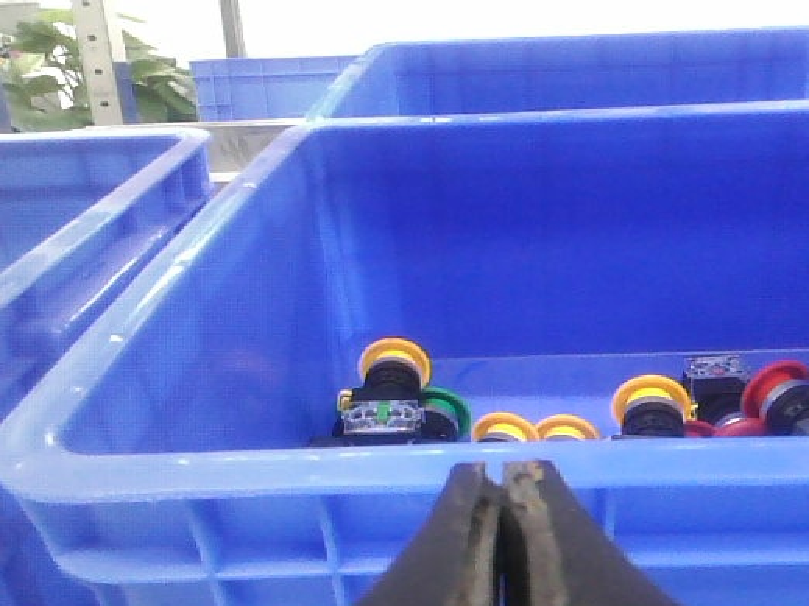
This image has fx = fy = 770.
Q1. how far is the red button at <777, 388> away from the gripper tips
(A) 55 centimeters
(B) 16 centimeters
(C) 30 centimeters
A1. (C)

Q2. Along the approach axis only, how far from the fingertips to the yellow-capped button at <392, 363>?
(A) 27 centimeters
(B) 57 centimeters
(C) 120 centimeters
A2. (A)

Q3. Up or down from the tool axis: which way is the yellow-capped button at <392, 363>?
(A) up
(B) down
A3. (B)

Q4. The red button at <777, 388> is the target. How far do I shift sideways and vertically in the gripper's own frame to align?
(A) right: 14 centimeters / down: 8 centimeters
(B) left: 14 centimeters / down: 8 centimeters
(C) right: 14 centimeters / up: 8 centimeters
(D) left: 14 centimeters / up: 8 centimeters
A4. (A)

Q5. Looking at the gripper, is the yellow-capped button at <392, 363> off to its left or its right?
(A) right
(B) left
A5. (B)

